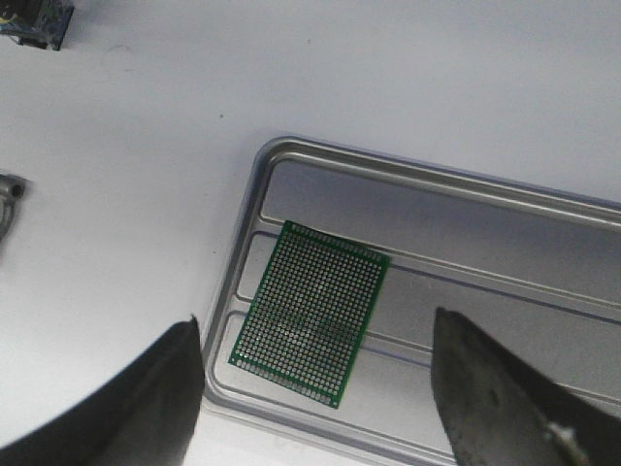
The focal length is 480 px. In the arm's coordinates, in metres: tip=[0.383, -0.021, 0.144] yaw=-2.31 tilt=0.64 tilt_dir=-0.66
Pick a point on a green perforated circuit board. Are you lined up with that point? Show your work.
Green perforated circuit board: at (307, 319)
Going straight down, the gripper lands at: (333, 356)
Offset right in the image ~ -0.013 m
Offset up in the image ~ 0.018 m
Image right, in the arm's axes = (cos(yaw), sin(yaw)) = (cos(-2.31), sin(-2.31)) = (-0.674, -0.739)
Image up, in the arm's axes = (-sin(yaw), cos(yaw)) = (0.739, -0.674)
Move = offset right * image right + offset up * image up = -0.013 * (-0.674, -0.739) + 0.018 * (0.739, -0.674) = (0.022, -0.003) m
New position = tip + move = (0.383, -0.021) + (0.022, -0.003) = (0.405, -0.024) m
Length of the move = sqrt(0.022**2 + (-0.003)**2) = 0.022 m
Lined up (within 0.02 m)? 0.022 >= 0.02, so no
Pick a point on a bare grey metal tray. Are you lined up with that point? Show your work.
Bare grey metal tray: at (520, 257)
Going straight down, the gripper lands at: (333, 356)
Offset right in the image ~ 0.097 m
Offset up in the image ~ 0.048 m
Image right, in the arm's axes = (cos(yaw), sin(yaw)) = (cos(-2.31), sin(-2.31)) = (-0.674, -0.739)
Image up, in the arm's axes = (-sin(yaw), cos(yaw)) = (0.739, -0.674)
Move = offset right * image right + offset up * image up = 0.097 * (-0.674, -0.739) + 0.048 * (0.739, -0.674) = (-0.030, -0.104) m
New position = tip + move = (0.383, -0.021) + (-0.030, -0.104) = (0.353, -0.125) m
Length of the move = sqrt((-0.030)**2 + (-0.104)**2) = 0.108 m
Lined up (within 0.02 m)? 0.108 >= 0.02, so no
